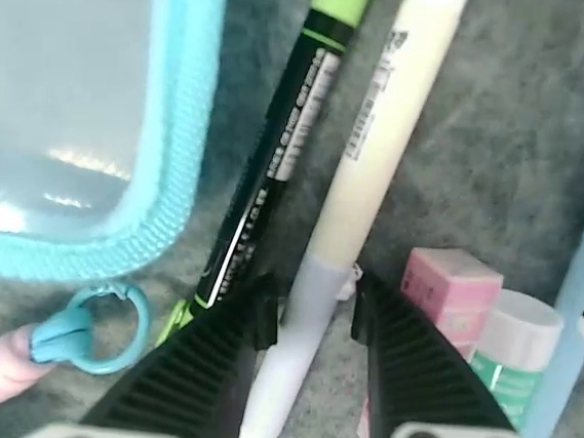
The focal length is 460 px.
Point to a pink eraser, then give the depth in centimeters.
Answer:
(450, 284), 10.2 centimeters

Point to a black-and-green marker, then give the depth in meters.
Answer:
(284, 146), 0.105 meters

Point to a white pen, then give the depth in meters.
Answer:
[372,157], 0.102 meters

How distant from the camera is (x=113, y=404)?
0.085m

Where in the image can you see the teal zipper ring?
(92,324)

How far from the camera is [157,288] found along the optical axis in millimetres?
124

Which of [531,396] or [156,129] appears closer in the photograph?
[156,129]

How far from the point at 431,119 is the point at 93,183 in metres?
0.082

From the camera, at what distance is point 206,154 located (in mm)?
112

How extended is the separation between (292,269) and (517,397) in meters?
0.063

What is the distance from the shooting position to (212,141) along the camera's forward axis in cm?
11.1

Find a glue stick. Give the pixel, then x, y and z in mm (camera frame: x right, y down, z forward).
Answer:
(514, 352), at (52, 31, 107)

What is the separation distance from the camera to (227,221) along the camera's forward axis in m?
0.113

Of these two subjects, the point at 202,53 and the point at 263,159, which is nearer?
the point at 202,53

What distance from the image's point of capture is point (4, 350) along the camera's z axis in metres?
0.117

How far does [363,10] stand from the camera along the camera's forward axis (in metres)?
0.100

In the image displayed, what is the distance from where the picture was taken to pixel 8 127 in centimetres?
11.1

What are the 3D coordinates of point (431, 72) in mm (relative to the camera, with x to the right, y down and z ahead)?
(29, -31, 96)

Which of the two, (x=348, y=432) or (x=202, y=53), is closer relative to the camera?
(x=202, y=53)

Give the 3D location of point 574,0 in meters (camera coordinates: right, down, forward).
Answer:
(0.060, -0.047, 0.096)

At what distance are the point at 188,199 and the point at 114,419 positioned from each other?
4.1 cm

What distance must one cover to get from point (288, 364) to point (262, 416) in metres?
0.019
